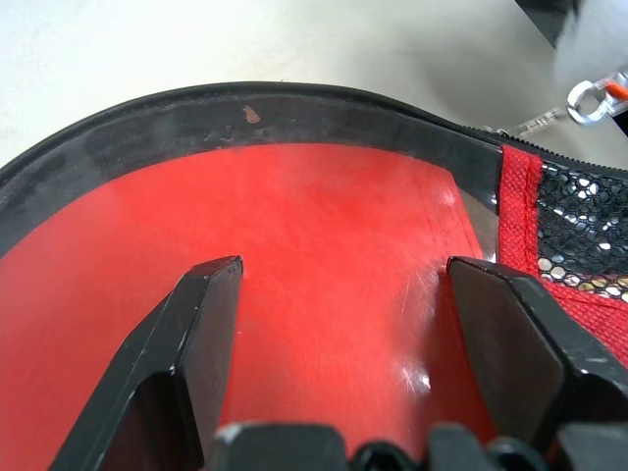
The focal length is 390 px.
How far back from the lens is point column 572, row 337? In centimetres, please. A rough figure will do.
6 centimetres.
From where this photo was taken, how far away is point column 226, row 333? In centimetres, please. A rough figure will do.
9 centimetres.
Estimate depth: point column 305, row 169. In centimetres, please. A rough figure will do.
13 centimetres.
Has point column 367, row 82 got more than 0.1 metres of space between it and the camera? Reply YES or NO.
YES.
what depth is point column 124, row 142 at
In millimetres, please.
130 millimetres.
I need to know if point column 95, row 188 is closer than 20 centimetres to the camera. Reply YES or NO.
YES.
